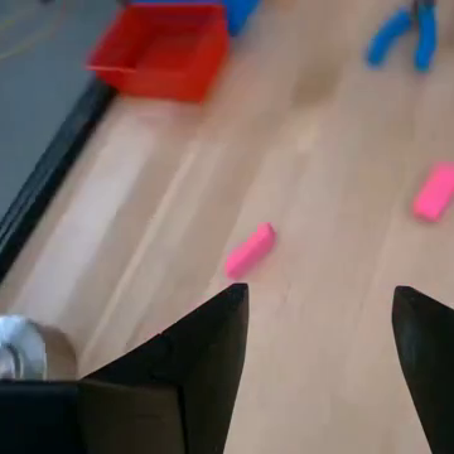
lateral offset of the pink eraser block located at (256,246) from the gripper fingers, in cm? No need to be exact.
left: 3 centimetres
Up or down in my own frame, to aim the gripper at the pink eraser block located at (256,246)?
down
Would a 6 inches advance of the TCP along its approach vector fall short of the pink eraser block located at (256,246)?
yes
